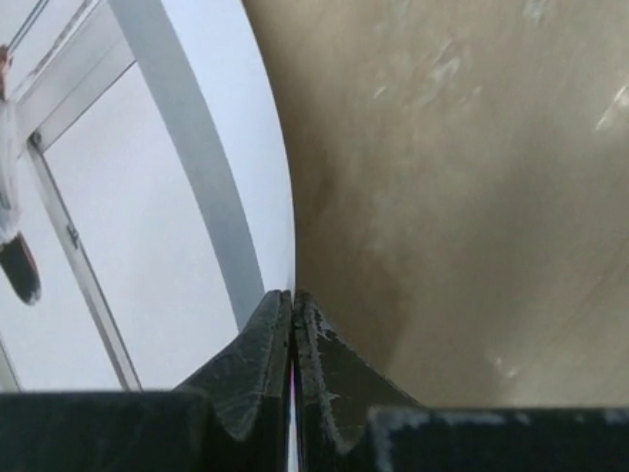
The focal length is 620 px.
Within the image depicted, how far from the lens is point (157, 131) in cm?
19.7

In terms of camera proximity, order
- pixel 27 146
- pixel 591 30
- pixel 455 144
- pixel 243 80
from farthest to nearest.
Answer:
pixel 27 146 → pixel 243 80 → pixel 455 144 → pixel 591 30

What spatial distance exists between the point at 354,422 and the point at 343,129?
0.353 ft

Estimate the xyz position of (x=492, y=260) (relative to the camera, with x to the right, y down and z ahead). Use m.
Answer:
(0.044, 0.006, 0.156)

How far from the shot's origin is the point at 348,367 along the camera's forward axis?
9.7 cm

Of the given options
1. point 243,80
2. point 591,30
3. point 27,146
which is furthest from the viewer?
point 27,146

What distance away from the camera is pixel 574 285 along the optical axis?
147mm

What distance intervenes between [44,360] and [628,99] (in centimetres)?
23.0

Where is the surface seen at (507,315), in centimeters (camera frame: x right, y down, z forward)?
(4.8, 2.0, 15.7)

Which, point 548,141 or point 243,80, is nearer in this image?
point 548,141

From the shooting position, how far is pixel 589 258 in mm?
144

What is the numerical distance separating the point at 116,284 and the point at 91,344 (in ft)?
0.10

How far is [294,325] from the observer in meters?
0.12

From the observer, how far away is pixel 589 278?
14.5cm

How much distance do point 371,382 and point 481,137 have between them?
0.268 feet

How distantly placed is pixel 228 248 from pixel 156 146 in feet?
0.14

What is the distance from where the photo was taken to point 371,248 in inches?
6.79

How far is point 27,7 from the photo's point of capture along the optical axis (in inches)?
8.62

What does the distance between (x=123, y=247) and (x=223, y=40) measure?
8.3cm

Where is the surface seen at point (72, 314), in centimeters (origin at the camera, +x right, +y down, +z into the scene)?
(-9.4, 3.0, 23.9)

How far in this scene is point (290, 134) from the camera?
0.18 metres

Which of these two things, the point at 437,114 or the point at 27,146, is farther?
the point at 27,146

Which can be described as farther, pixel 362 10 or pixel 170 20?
pixel 170 20
